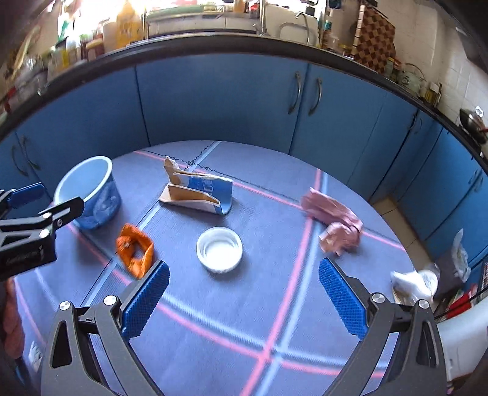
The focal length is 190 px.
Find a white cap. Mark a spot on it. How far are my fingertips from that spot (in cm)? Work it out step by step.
Where the fingertips would meet: pixel (245, 258), depth ≈ 12.9 cm
White cap: pixel (220, 250), depth ≈ 16.7 cm
Ahead = object depth - fingertip depth = 16.7 - 12.9 = 3.8 cm
Right of the fingertips ≈ -2.3 cm
Down from the fingertips ≈ 0.3 cm
Distance = √(ahead² + right² + down²) = √(3.8² + (-2.3)² + 0.3²) = 4.5 cm
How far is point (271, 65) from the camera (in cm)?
31.1
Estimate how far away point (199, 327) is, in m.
0.12
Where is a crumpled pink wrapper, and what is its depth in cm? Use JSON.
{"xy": [332, 225], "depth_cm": 17.1}
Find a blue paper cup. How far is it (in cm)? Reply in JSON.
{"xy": [91, 195], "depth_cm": 13.8}
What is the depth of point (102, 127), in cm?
28.5
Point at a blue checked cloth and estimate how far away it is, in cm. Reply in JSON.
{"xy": [244, 329], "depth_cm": 12.6}
